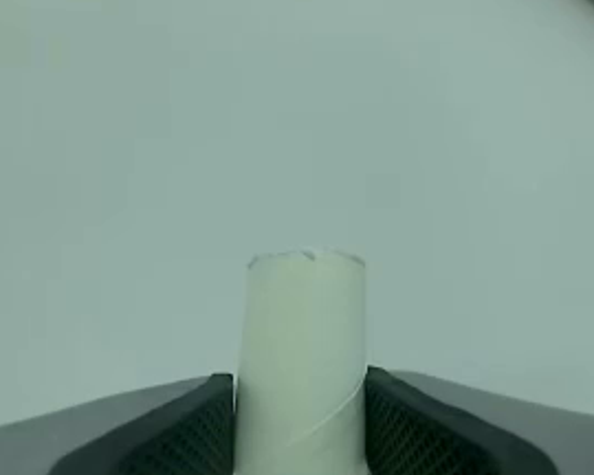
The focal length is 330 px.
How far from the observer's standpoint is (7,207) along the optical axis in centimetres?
22.4

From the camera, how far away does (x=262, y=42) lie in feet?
1.080

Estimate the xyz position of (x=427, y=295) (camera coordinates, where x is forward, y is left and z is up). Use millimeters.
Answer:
(326, -133, -60)

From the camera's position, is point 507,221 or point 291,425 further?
point 507,221

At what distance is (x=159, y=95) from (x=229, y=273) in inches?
7.11

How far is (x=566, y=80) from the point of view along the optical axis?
548mm

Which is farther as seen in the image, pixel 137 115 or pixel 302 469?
pixel 137 115

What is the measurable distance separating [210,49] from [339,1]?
8.31 inches

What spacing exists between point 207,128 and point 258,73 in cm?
8.7

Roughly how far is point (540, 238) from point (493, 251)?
4.07 inches

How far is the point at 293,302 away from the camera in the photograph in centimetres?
10.9

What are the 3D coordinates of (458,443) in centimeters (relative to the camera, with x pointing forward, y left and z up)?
(6.8, -3.8, -4.9)

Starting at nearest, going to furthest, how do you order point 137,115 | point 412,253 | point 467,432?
1. point 467,432
2. point 137,115
3. point 412,253

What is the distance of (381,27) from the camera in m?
0.395

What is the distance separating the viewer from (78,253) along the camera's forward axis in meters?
0.238

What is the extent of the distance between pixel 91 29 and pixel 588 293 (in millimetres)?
748

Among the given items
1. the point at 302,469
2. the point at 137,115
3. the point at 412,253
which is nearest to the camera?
the point at 302,469

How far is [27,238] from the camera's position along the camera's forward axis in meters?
0.226

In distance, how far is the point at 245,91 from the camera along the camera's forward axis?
12.16 inches

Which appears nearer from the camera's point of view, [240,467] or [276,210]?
[240,467]

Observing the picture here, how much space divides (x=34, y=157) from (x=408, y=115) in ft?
1.280

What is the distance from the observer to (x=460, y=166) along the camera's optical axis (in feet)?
1.225

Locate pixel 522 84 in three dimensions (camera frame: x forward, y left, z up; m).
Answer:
(0.477, -0.393, 0.257)
